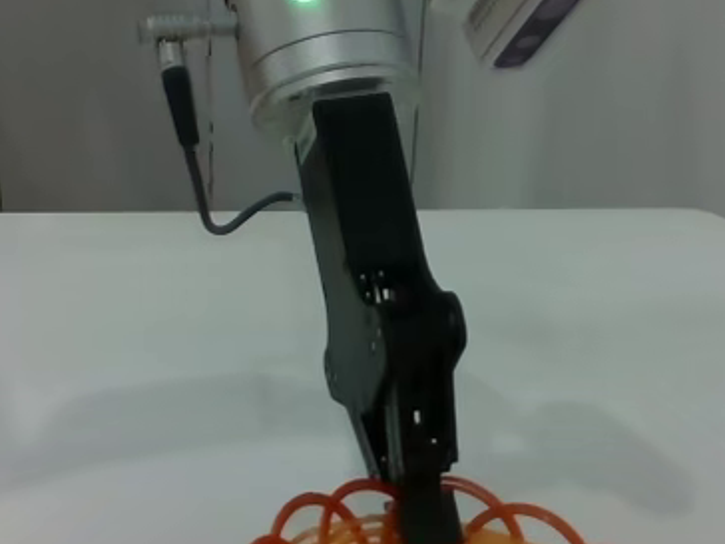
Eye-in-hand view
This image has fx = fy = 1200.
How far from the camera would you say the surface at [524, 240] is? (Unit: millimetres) It's roughly 604 millimetres from the lens.
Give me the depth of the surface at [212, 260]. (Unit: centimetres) Close to 54.8 centimetres.
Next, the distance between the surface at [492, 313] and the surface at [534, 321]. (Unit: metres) They're about 0.018 metres apart.
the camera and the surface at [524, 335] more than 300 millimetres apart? yes
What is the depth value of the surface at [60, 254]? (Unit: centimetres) Close to 53.8 centimetres.
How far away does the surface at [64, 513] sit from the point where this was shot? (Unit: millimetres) The surface at [64, 513] sits about 368 millimetres away.
